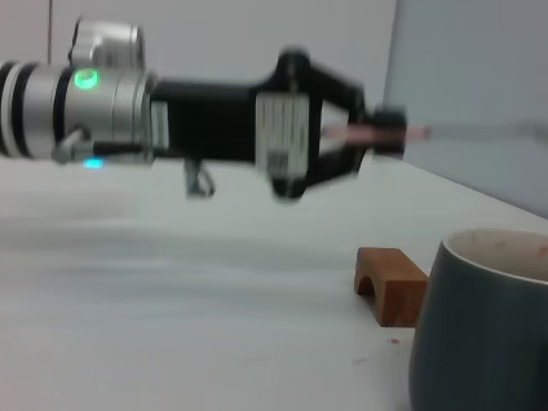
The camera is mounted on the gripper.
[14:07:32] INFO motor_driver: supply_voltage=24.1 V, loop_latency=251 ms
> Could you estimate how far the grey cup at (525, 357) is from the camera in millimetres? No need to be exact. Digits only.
296
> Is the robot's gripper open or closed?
The gripper looks closed around a thin pinkish object.
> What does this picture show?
A silver and black robot arm with a gripper reaches over a white table that holds a brown arch-shaped block and a dark cup.
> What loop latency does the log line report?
The log line reports a loop latency of 251 ms.
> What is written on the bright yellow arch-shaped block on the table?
The arch-shaped block is brown, not yellow, and no writing can be seen on it.
